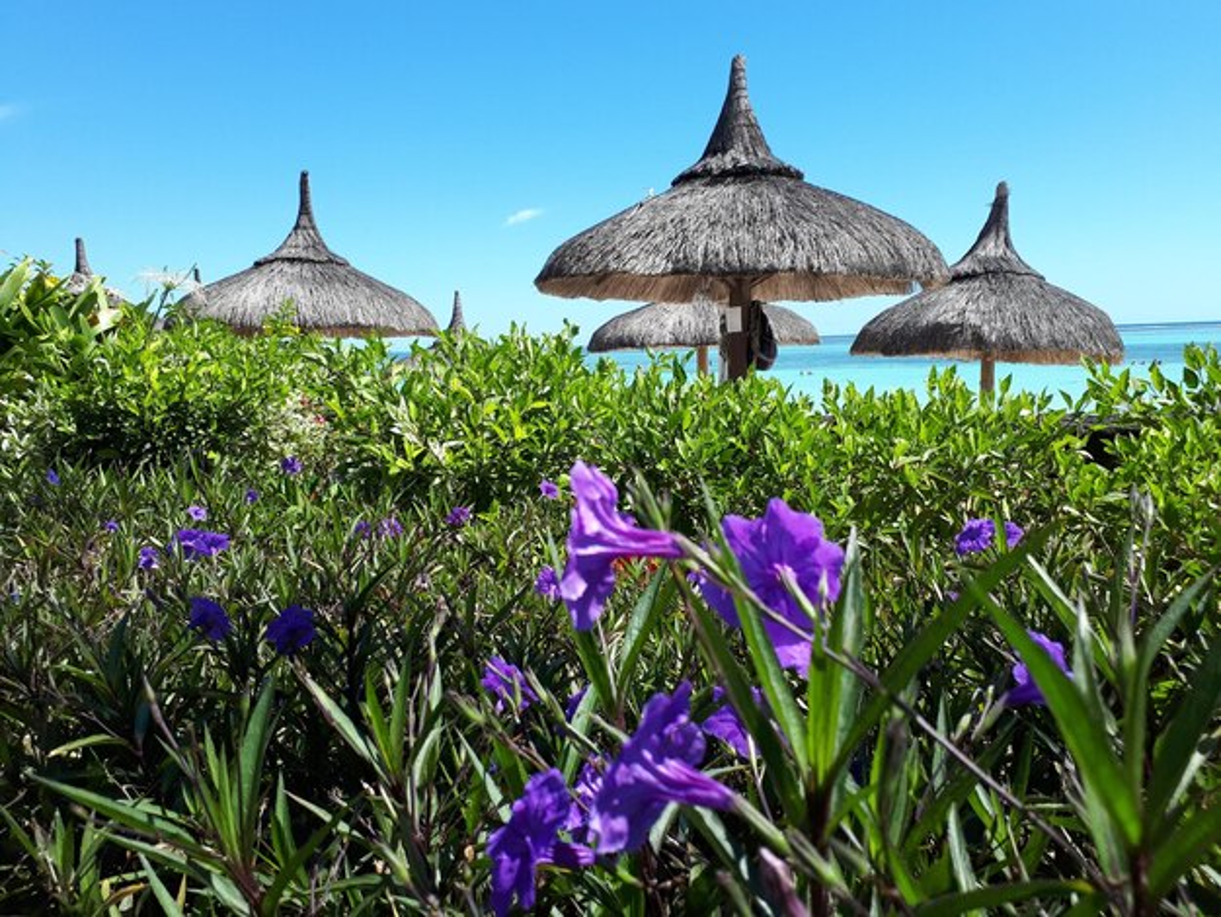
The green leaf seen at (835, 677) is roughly 2.0 centimeters across.
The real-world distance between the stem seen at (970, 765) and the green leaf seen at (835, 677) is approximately 6.2 centimeters.
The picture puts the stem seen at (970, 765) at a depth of 40.7 centimeters.
